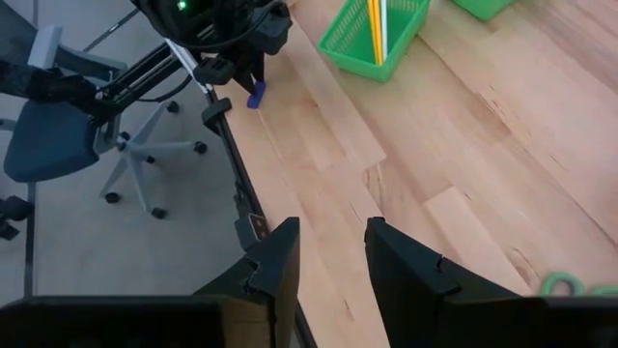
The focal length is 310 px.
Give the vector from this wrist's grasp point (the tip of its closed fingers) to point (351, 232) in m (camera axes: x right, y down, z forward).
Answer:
(0.047, 0.055, 0.301)

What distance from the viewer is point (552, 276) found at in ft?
1.046

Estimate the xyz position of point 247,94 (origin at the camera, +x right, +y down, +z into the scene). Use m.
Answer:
(-0.105, -0.147, 0.558)

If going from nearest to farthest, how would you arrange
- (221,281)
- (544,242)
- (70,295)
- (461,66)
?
(221,281) < (544,242) < (461,66) < (70,295)

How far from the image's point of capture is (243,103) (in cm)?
55.4

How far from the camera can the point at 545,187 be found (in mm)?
348

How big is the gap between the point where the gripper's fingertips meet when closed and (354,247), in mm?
307

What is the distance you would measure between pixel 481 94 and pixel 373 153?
6.25 inches

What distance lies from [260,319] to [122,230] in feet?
6.404

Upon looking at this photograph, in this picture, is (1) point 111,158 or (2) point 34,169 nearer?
(2) point 34,169

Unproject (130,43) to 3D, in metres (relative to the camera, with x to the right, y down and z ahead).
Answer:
(-1.317, -0.999, 2.326)

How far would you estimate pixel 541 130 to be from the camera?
0.368 metres

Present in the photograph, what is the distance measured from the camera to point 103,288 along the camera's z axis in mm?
1613

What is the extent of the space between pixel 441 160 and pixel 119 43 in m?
2.741

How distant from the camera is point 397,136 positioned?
16.95 inches

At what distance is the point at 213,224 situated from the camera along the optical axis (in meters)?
1.494

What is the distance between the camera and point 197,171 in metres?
1.642

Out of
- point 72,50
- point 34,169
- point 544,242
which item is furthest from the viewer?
point 34,169

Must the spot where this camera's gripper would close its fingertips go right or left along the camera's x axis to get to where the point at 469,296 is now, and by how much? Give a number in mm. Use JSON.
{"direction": "right", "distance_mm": 20}

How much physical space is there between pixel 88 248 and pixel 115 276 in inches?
11.79

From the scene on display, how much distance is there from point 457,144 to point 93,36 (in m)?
3.122

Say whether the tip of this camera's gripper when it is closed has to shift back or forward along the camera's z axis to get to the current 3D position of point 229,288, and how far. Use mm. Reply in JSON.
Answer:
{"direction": "back", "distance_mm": 49}

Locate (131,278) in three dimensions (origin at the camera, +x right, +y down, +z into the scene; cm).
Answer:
(-88.2, 51.6, 156.8)

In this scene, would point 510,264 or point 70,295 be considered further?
point 70,295

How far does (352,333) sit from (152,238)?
150.7cm

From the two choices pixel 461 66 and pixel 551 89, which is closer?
pixel 551 89

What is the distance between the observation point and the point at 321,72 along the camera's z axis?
1.690 ft
